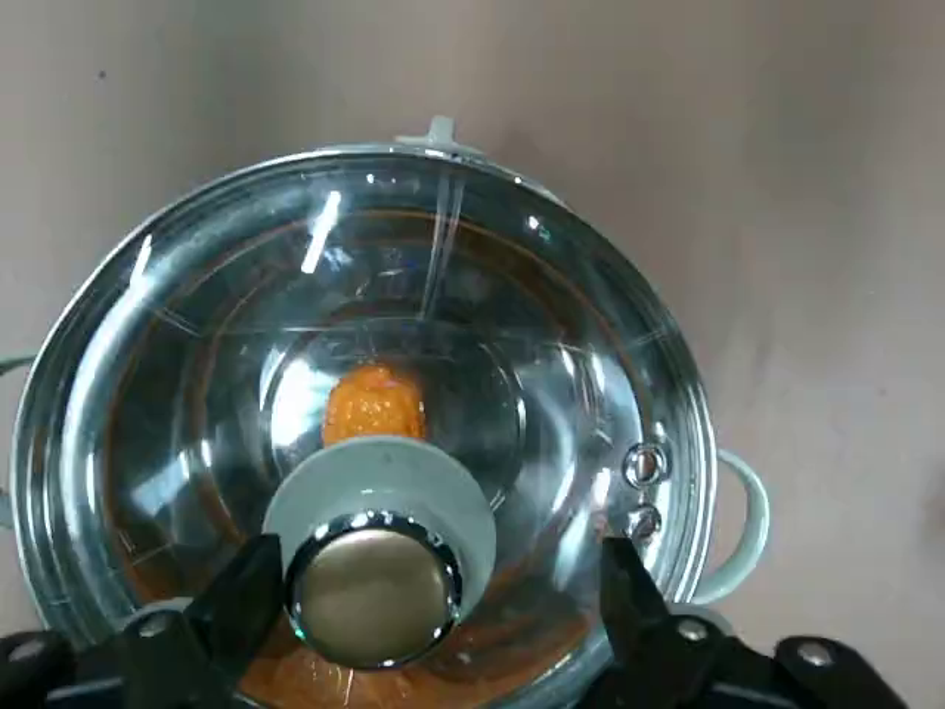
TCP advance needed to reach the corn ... 74 millimeters
